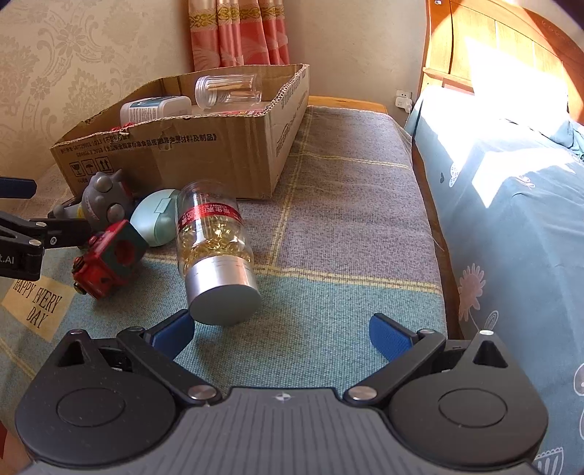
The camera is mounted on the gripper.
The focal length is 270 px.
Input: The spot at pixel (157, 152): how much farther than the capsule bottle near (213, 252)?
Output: 54 mm.
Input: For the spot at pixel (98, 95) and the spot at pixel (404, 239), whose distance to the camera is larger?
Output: The spot at pixel (98, 95), it's more distant.
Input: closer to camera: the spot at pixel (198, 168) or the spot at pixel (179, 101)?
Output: That would be the spot at pixel (198, 168).
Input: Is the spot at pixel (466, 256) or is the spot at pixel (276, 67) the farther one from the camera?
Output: The spot at pixel (466, 256) is further away.
